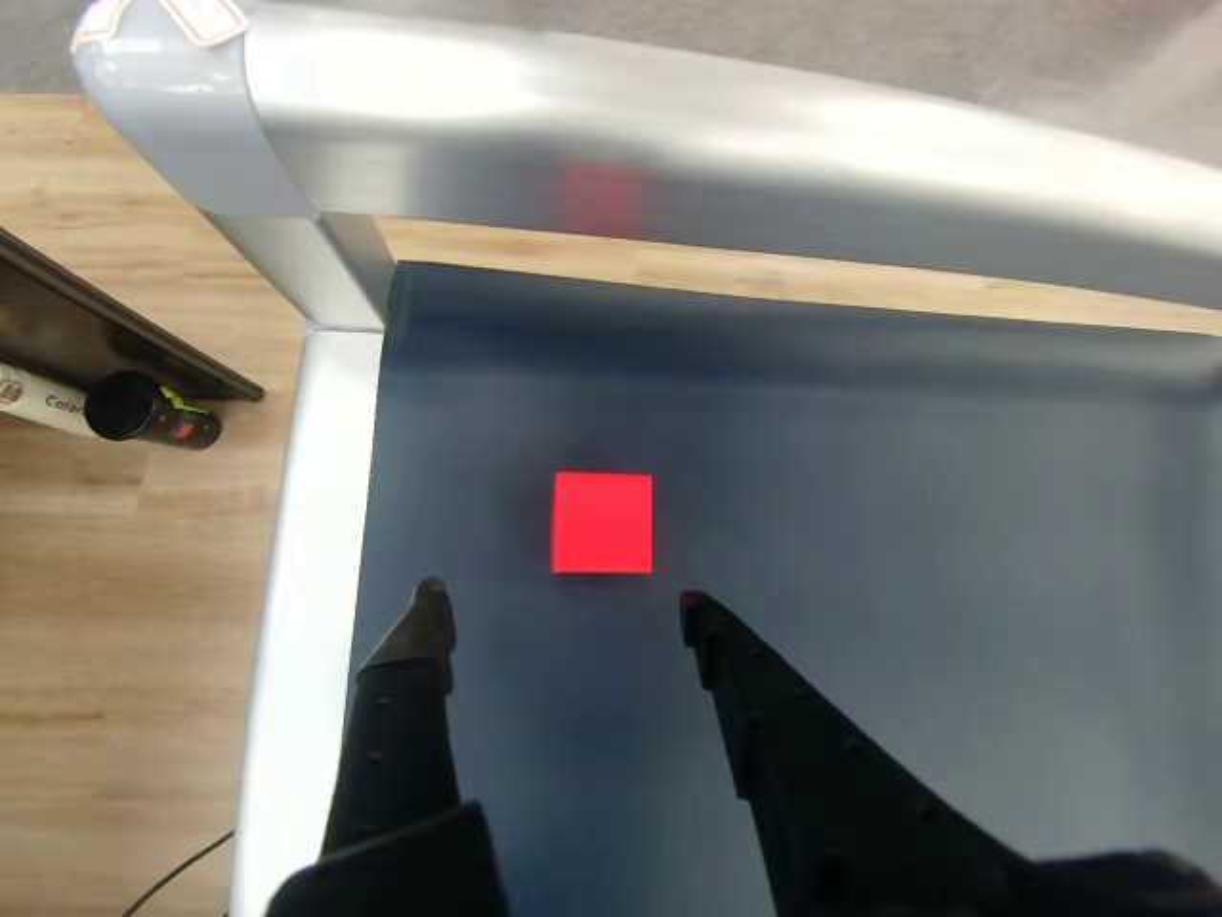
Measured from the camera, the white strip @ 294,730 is 15.0 centimeters away.
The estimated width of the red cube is 3.0 centimeters.
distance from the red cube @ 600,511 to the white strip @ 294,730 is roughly 12.0 centimeters
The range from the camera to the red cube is 14.3 centimeters.
